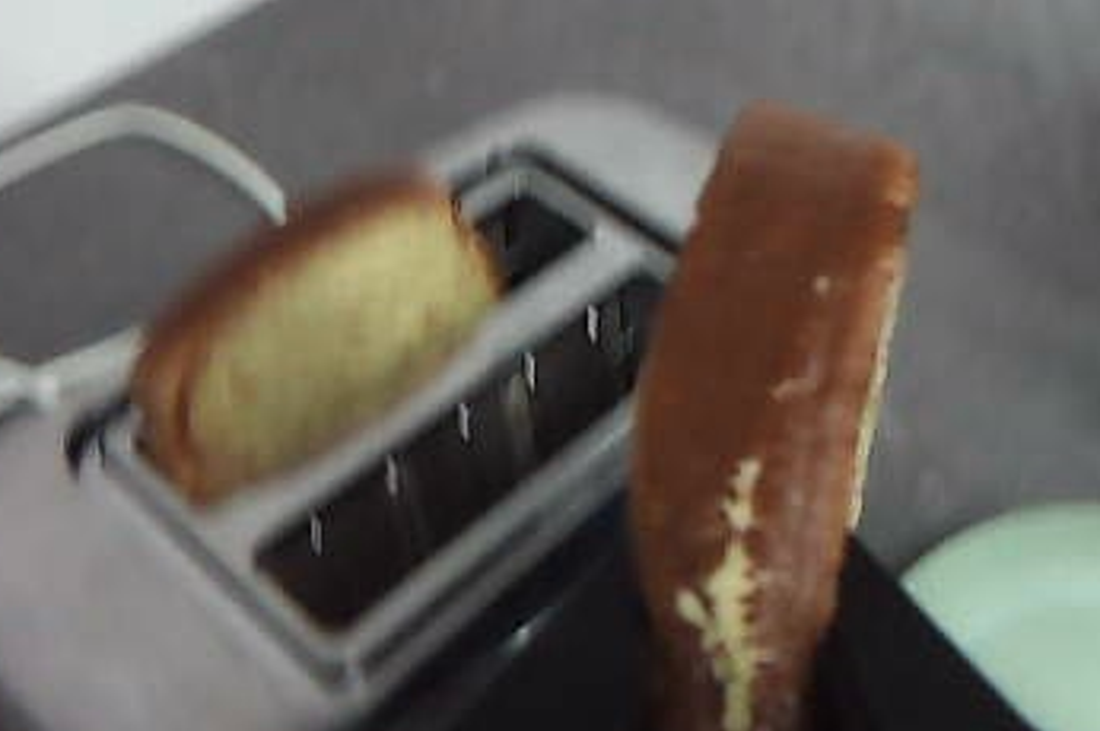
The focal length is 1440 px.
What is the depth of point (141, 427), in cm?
38.7
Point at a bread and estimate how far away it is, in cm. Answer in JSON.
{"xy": [351, 297], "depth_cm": 39.2}
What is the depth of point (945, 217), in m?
0.716
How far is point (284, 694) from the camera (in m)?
0.334
